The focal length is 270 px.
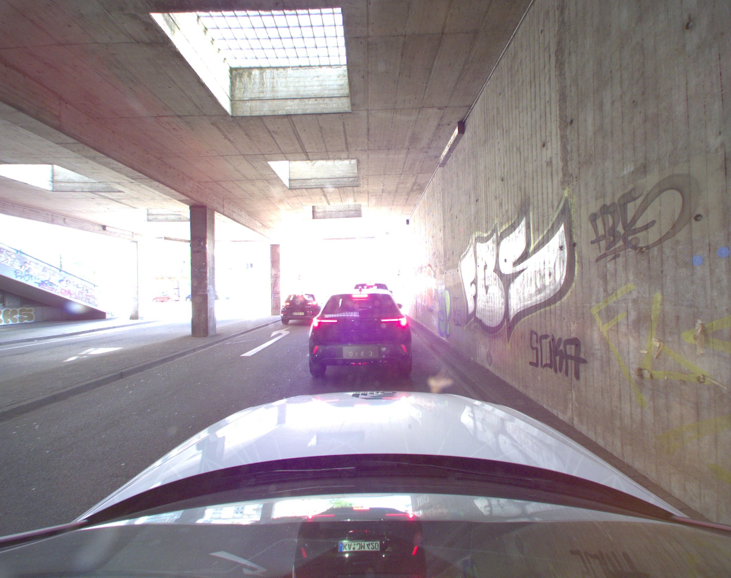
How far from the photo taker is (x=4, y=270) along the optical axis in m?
11.2

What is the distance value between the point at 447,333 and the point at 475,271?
8.02ft

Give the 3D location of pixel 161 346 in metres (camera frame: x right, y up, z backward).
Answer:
(-5.39, -1.51, -7.04)

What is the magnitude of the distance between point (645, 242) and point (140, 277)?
20.6 metres

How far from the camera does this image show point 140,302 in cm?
1576

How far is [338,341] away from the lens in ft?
14.9

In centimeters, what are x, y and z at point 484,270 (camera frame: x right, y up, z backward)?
(201, 29, -482)

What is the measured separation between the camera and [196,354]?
21.6 feet

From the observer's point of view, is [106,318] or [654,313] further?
[106,318]

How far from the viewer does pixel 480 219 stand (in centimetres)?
499

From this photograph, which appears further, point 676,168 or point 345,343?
point 345,343

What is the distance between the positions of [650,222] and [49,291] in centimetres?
2028

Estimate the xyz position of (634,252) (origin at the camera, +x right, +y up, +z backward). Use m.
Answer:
(2.04, 0.26, -2.11)

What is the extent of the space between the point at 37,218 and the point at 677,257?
712 inches

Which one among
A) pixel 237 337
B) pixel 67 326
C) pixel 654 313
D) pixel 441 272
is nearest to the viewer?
pixel 654 313

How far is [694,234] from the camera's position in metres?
1.73

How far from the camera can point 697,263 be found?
171cm

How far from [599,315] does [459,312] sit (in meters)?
3.84

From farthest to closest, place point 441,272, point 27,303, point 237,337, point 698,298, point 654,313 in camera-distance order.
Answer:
point 27,303 → point 237,337 → point 441,272 → point 654,313 → point 698,298

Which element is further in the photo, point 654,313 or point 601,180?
point 601,180

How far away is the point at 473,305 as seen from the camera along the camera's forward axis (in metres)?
5.38

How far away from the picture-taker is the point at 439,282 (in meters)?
7.94

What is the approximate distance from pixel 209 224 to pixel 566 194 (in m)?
9.32
